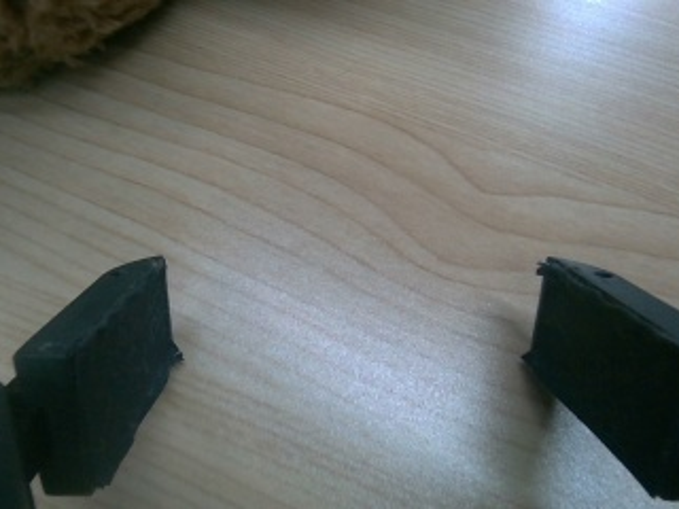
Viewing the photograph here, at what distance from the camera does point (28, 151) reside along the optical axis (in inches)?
4.93

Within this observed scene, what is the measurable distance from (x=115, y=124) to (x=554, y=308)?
0.407 ft

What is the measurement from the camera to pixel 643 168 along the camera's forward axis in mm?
131

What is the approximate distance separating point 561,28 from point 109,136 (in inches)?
5.93

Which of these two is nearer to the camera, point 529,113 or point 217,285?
point 217,285

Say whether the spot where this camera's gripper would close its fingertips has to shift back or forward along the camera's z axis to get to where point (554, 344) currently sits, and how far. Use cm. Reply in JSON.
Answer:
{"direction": "back", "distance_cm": 2.9}

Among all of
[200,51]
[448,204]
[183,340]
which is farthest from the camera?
[200,51]

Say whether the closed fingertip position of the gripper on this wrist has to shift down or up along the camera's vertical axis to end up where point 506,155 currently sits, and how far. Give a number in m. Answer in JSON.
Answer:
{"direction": "up", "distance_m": 0.034}

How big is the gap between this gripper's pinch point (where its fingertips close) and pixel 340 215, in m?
0.018

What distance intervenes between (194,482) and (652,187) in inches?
5.27

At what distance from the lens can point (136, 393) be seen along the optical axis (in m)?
0.072

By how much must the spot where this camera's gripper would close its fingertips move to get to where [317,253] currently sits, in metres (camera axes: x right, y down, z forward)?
(-0.007, -0.007, 0.001)

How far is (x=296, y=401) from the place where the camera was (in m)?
0.096

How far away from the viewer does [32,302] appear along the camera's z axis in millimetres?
104

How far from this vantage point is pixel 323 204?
4.74 inches

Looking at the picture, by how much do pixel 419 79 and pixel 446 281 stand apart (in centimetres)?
7.0

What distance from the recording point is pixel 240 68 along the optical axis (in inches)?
5.70

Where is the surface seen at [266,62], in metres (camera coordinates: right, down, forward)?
(-0.024, -0.062, 0.147)

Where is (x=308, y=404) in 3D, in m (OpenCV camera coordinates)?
(-0.007, 0.031, 0.096)

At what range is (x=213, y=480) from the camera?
0.088 meters

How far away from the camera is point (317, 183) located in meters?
0.124

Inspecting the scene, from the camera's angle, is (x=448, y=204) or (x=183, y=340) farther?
(x=448, y=204)

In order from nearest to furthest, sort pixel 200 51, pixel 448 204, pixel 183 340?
pixel 183 340, pixel 448 204, pixel 200 51

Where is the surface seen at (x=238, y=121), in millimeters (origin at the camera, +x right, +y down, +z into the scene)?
(-30, -39, 134)

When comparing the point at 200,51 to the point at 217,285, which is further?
the point at 200,51

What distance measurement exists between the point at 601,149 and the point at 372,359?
3.57 inches
